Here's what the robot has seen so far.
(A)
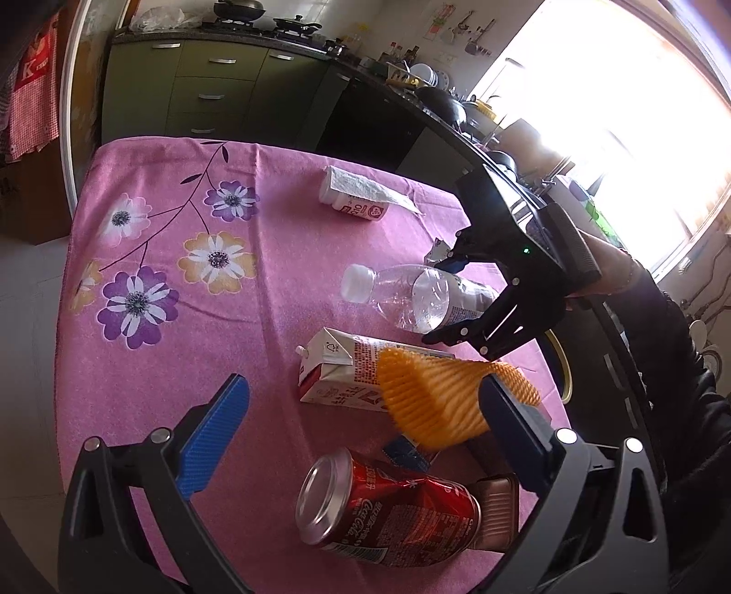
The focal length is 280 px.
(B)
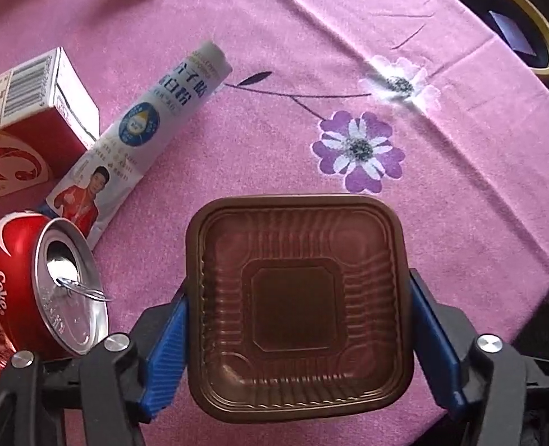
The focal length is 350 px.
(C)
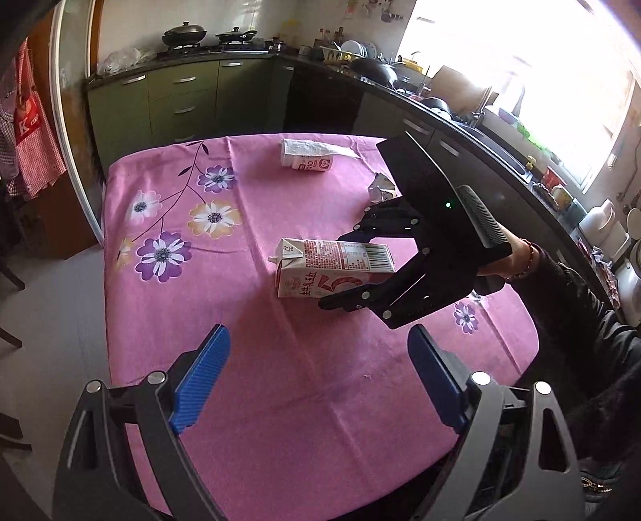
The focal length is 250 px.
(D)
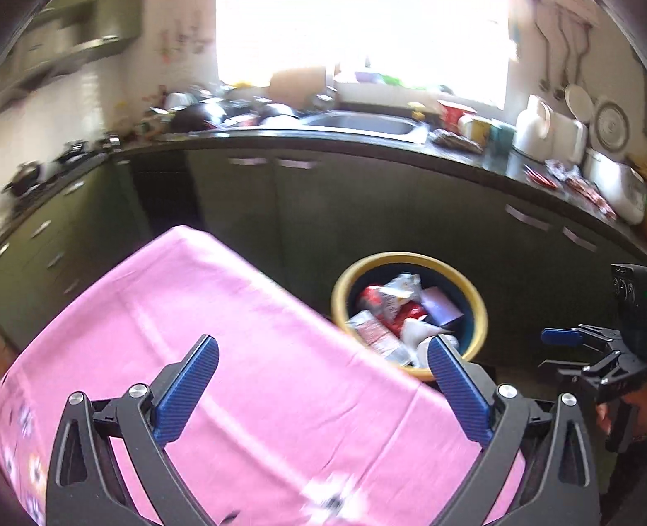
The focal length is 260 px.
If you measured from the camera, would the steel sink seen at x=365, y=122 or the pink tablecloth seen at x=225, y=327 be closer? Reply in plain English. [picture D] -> Comparing how far the steel sink seen at x=365, y=122 and the pink tablecloth seen at x=225, y=327 are from the camera, the nearer is the pink tablecloth.
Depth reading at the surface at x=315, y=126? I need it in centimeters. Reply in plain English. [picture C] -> Measured from the camera, the surface at x=315, y=126 is 125.9 cm away.
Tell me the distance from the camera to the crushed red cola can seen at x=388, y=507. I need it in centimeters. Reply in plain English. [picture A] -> The distance from the camera to the crushed red cola can seen at x=388, y=507 is 11.6 cm.
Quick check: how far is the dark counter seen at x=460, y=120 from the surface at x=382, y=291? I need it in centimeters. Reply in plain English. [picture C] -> Straight-line distance, the dark counter seen at x=460, y=120 to the surface at x=382, y=291: 124.3 cm.
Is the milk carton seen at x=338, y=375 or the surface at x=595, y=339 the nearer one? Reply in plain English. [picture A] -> Of the milk carton seen at x=338, y=375 and the surface at x=595, y=339, the camera is closer to the milk carton seen at x=338, y=375.
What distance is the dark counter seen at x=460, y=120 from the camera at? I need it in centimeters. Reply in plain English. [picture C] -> Seen from the camera, the dark counter seen at x=460, y=120 lies at a depth of 93.9 cm.
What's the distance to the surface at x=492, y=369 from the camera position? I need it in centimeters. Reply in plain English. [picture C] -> The distance from the camera to the surface at x=492, y=369 is 24.0 cm.
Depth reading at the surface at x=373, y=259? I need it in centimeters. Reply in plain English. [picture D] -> The surface at x=373, y=259 is at a depth of 40.6 cm.
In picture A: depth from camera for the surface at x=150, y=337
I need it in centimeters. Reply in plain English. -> The surface at x=150, y=337 is at a depth of 15.7 cm.
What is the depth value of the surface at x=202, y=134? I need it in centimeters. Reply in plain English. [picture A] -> Looking through the camera, the surface at x=202, y=134 is about 118.7 cm away.
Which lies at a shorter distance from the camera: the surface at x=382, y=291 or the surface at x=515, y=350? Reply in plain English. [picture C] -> From the camera's viewpoint, the closer of the surface at x=382, y=291 and the surface at x=515, y=350 is the surface at x=382, y=291.
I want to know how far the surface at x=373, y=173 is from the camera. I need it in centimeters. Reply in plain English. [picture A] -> The surface at x=373, y=173 is at a depth of 40.6 cm.
